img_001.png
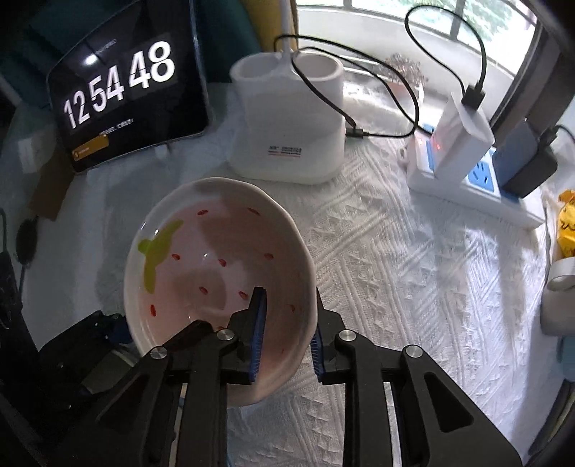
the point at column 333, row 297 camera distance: 5.8in
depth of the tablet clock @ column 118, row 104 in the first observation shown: 6.2in
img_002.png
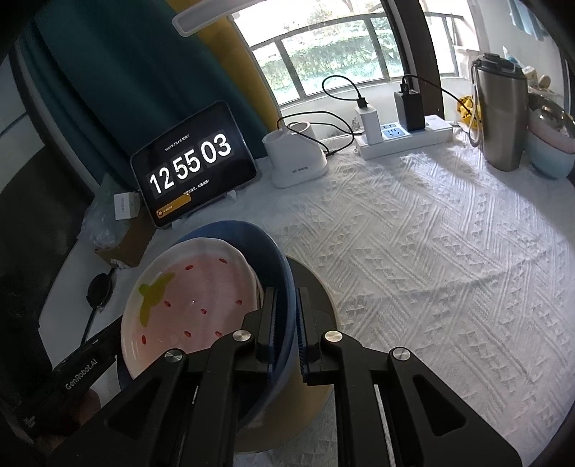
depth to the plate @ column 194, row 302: 6.2in
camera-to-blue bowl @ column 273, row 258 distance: 5.0in
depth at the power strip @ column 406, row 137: 11.7in
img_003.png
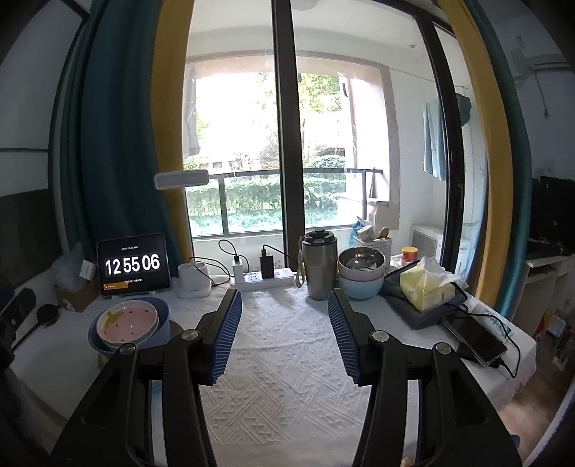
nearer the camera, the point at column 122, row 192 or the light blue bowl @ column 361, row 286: the light blue bowl @ column 361, row 286
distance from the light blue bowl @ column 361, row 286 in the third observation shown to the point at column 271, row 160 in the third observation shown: 72.0in
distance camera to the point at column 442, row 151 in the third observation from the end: 4.9in
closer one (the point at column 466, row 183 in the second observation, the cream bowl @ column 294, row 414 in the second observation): the cream bowl @ column 294, row 414 in the second observation
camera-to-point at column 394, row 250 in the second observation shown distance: 8.4in
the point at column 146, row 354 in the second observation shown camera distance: 4.7in
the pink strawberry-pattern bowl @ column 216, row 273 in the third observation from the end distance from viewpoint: 5.8in
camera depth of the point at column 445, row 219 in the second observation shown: 8.1in
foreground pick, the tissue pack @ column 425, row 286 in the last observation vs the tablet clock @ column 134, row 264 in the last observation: the tissue pack
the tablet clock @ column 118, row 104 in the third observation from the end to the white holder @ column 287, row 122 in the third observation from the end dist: 7.5in
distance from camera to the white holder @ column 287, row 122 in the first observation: 6.3in
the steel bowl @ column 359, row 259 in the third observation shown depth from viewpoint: 21.2in
